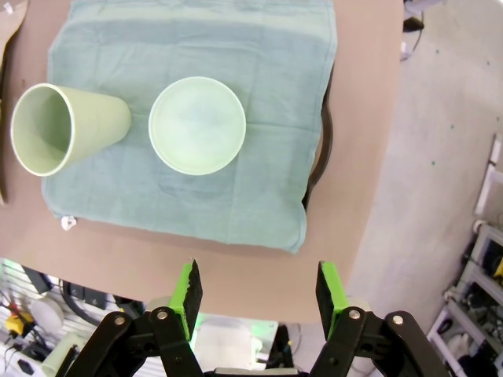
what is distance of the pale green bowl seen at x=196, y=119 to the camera I'd say 33.6cm.
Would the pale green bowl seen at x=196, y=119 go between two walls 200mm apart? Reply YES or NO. YES
